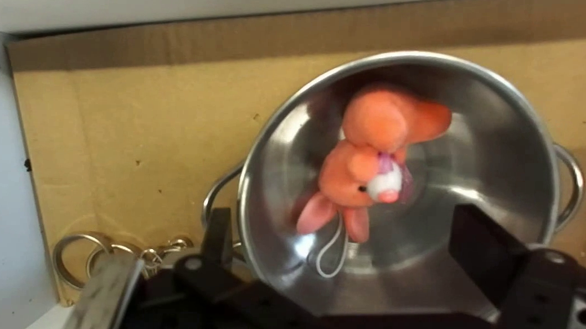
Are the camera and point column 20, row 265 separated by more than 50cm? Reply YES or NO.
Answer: NO
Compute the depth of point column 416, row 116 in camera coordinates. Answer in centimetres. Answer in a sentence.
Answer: I'd estimate 17.4cm.
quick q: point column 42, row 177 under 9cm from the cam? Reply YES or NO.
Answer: NO
